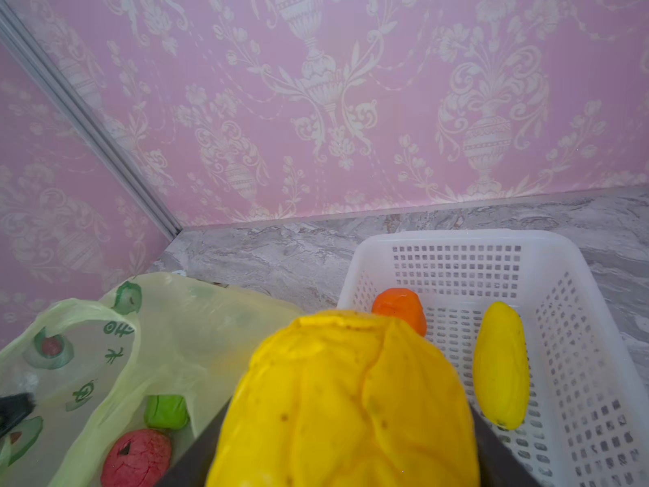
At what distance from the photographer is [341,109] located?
1.693 ft

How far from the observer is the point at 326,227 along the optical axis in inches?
25.11

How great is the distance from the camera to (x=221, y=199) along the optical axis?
76.8 cm

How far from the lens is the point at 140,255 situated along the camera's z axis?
818 millimetres

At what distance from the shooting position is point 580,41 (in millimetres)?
357

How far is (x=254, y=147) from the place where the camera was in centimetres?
63.0

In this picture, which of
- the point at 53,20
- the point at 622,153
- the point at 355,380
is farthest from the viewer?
the point at 53,20

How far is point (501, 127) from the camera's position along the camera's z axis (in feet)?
1.502

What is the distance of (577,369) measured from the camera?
0.252 meters

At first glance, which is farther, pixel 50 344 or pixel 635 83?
pixel 635 83

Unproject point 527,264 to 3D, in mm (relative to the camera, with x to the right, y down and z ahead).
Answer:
(259, 25, 332)

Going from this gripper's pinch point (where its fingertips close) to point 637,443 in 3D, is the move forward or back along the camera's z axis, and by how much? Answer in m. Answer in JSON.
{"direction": "forward", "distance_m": 0.085}

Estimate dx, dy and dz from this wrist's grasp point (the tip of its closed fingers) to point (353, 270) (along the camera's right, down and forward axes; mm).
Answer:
(36, -15, 278)

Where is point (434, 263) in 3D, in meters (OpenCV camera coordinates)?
(0.159, 0.026, 0.384)

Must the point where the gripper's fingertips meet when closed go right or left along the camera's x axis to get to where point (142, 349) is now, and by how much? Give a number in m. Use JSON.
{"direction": "left", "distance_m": 0.157}

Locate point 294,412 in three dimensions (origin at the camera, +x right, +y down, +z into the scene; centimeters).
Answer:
(-0.6, 3.5, 6.2)

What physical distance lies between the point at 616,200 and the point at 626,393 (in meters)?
0.398

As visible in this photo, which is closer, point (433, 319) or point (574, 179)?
point (433, 319)

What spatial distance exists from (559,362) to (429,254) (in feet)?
0.585

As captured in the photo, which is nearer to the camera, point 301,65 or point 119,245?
point 301,65

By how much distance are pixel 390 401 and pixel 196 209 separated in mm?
862

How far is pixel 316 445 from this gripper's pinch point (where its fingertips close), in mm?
40

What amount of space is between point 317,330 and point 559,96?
555 millimetres

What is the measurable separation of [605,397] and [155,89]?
32.64 inches

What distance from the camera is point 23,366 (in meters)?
0.232

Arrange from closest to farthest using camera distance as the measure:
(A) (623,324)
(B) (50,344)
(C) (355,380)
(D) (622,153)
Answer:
(C) (355,380), (B) (50,344), (A) (623,324), (D) (622,153)

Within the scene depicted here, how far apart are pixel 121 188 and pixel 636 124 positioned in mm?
1111
